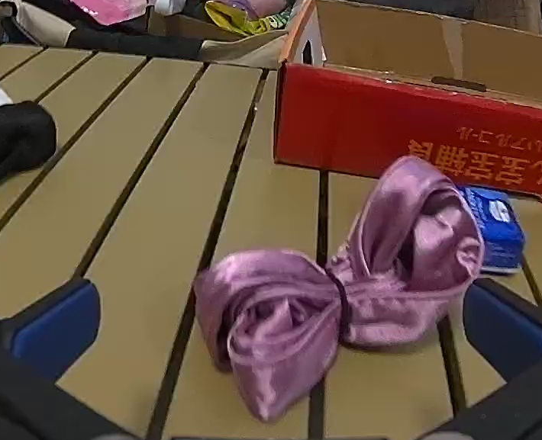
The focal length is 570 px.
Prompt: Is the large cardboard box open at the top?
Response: Yes, it's open.

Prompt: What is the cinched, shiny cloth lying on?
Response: A slatted tabletop

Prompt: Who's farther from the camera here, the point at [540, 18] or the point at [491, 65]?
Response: The point at [540, 18], I'd say.

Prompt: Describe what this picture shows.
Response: A shiny pinkish-purple cloth, cinched in the middle with a dark band, lies on a tan slatted surface between two gripper fingers, with a cardboard box and a small blue packet behind it.

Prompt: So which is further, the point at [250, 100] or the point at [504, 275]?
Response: The point at [250, 100], it's more distant.

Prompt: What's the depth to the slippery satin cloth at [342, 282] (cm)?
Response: The depth is 24.7 centimetres.

